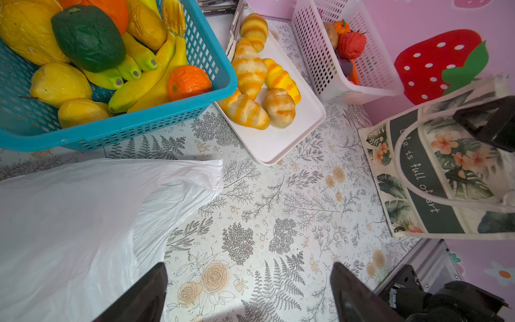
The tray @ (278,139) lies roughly 34 centimetres from the fingertips.
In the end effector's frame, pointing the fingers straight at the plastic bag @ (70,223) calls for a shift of 23 centimetres left and 7 centimetres down.
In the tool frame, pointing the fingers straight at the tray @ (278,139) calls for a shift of 7 centimetres right and 4 centimetres down.
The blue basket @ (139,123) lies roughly 19 centimetres from the fingertips.
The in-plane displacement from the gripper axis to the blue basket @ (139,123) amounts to 12 centimetres left and 4 centimetres up.
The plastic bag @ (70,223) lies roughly 27 centimetres from the fingertips.
